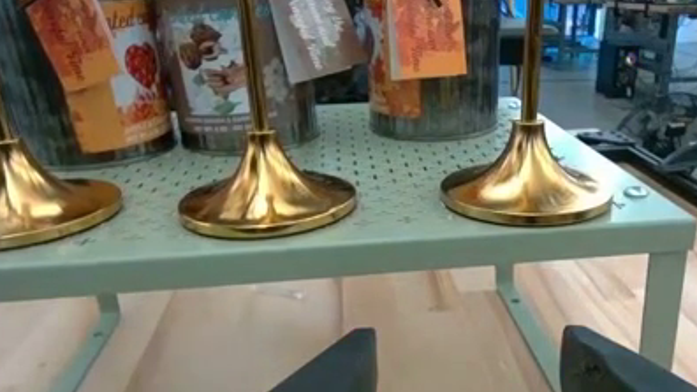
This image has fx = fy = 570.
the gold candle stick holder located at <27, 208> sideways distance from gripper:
left: 14.9 cm
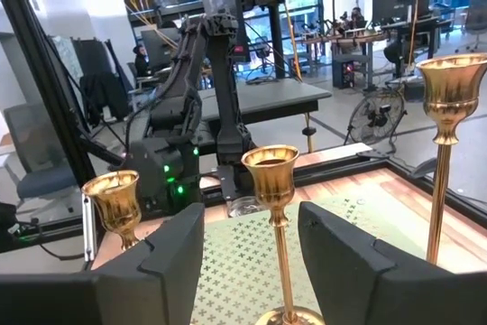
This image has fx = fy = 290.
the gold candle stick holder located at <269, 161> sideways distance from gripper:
right: 1.4 cm
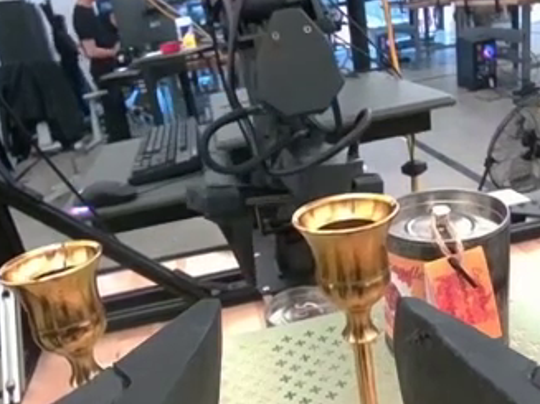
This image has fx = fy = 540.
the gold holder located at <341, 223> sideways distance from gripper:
right: 1.4 cm
